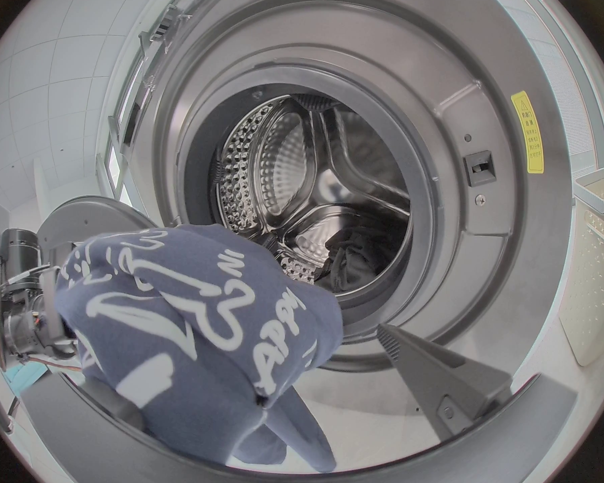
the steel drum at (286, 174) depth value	45 centimetres
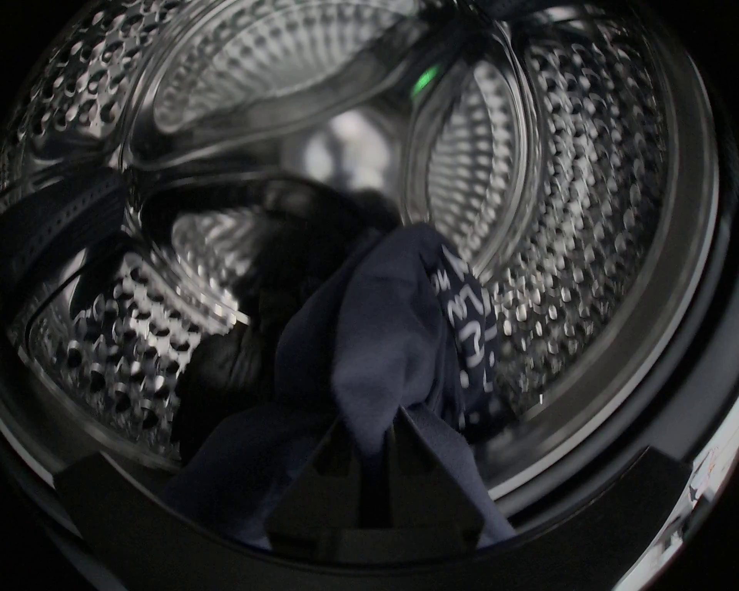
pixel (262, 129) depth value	12 centimetres
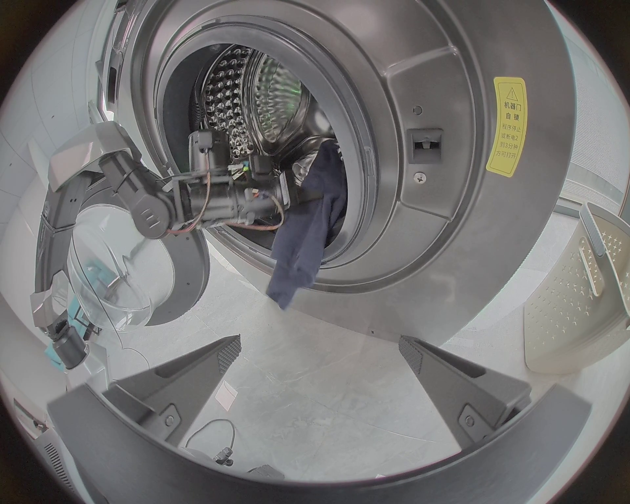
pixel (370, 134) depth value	9 centimetres
